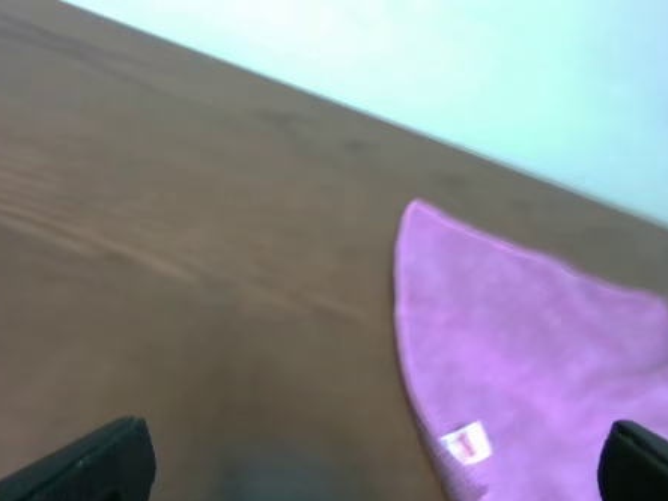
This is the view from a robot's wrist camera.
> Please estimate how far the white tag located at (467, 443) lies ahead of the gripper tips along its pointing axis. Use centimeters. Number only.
14.7
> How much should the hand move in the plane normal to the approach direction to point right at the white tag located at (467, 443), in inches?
right 2.3, then down 5.8
